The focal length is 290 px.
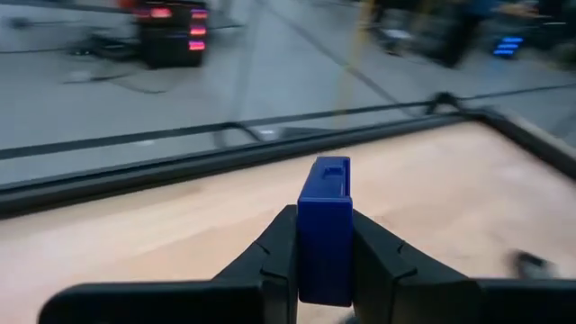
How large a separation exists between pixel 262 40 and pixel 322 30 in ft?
4.028

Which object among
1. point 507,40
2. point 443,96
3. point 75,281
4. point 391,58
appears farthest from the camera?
point 507,40

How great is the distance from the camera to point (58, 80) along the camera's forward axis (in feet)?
5.759

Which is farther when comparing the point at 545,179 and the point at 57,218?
the point at 545,179

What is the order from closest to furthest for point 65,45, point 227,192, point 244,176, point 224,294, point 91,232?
point 224,294, point 91,232, point 227,192, point 244,176, point 65,45

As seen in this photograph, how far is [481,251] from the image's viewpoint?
1.074ft

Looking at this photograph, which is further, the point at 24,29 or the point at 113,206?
the point at 24,29

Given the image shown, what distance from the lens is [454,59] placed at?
13.236 feet

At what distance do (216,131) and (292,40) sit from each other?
2164 mm

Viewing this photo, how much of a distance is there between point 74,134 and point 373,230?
177.9 cm

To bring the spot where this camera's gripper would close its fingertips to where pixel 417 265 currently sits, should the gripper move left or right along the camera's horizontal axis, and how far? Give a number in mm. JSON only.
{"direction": "right", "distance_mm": 17}

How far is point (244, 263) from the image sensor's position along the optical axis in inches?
2.57

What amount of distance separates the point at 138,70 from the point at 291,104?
1.134 meters

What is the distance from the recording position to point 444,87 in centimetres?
342.7

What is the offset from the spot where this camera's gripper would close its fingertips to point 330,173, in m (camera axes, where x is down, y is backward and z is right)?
(-0.016, -0.003, 0.005)

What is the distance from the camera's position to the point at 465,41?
3767 millimetres

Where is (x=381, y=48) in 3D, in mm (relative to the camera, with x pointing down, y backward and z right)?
(-1643, -4077, 1274)

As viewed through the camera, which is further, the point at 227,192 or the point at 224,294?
the point at 227,192

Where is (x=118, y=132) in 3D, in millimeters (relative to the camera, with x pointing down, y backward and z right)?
(-174, -1554, -922)

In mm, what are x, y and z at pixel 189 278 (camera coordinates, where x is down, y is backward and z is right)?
(89, -227, -79)

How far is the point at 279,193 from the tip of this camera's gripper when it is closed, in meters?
0.211

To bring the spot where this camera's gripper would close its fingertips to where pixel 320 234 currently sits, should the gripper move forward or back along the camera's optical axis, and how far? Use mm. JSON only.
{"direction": "back", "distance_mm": 25}

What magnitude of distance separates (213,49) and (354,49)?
74.23 inches

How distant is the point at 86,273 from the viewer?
0.211 meters

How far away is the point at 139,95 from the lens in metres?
1.856

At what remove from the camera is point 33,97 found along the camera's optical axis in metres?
1.585

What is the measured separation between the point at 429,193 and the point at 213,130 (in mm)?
1562
